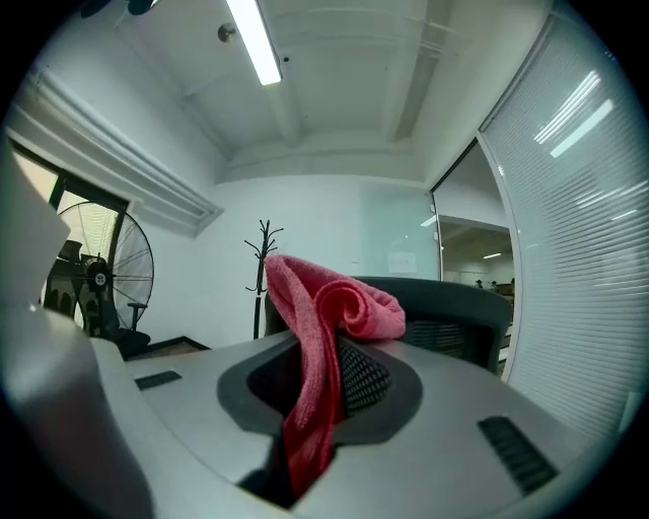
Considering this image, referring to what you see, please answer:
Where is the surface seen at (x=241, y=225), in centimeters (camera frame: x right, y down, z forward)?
(-107.2, -39.7, 182.9)

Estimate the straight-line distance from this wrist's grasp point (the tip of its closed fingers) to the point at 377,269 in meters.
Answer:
1.504

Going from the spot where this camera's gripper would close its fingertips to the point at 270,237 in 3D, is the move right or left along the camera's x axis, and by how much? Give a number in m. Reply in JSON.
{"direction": "left", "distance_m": 0.589}

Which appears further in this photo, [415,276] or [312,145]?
[312,145]

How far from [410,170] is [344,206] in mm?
1083

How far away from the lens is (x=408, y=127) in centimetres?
175.7

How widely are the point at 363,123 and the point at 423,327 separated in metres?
2.790

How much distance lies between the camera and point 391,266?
58.57 inches

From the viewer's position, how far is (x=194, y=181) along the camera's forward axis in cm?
168.3

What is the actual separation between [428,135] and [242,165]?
2.735m

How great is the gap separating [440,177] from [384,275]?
1.268 metres

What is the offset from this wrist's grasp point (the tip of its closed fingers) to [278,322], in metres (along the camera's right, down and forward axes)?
(-0.047, 0.025, 0.060)

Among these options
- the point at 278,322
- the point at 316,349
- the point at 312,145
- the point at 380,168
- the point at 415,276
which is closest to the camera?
the point at 316,349

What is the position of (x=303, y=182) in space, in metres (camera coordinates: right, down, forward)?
(-0.265, -0.940, 1.845)

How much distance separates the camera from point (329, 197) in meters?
1.748

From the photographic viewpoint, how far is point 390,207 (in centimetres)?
161.9

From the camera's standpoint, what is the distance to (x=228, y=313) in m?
1.645

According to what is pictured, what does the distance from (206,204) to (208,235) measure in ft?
1.473

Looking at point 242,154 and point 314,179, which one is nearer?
point 314,179

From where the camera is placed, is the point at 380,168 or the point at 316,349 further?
the point at 380,168

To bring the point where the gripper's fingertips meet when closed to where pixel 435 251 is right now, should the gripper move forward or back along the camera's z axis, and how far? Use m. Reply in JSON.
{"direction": "forward", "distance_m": 1.353}

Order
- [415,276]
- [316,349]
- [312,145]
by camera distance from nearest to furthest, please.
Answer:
[316,349] < [415,276] < [312,145]

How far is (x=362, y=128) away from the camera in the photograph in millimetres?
1958

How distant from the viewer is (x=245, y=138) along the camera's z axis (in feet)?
6.681

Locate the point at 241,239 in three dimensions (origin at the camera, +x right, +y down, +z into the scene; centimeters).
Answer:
(-104.0, -20.6, 178.8)

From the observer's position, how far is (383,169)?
1.777 m

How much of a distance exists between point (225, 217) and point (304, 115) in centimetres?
190.4
